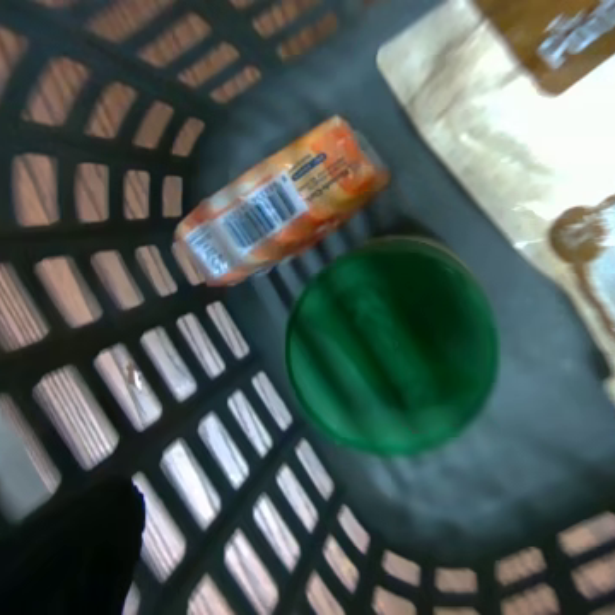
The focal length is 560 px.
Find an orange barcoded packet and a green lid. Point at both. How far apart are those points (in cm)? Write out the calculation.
Orange barcoded packet: pixel (279, 202), depth ≈ 19.4 cm
Green lid: pixel (392, 342), depth ≈ 16.8 cm
Offset across the image ≈ 6.2 cm
Depth offset = 19.4 - 16.8 = 2.6 cm
Straight-line distance = √(offset across the image² + depth offset²) = √(6.2² + 2.6²) = 6.7 cm
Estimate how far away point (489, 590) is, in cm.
23.7
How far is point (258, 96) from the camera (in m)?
0.229
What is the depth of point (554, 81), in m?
0.200
